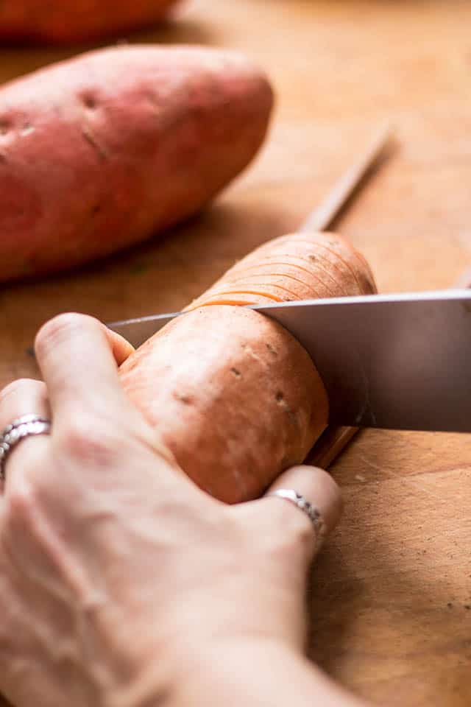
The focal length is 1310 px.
range the ring on finger at 305,509 to the point at 355,414 (cm): 6.4
3D dist the point at 217,453 to the sweet potato at 243,368 (cm): 3.3
measured depth of the sweet potato at 243,368 (cm): 43.5
the point at 217,453 observed depth (cm): 41.7
Euclidean the point at 190,541–the point at 221,238 (cm): 28.2
depth to the point at 190,541 (cm): 37.6
the ring on finger at 305,509 z distance from camera (cm): 41.1
depth reading for the point at 355,414 (cm): 46.5
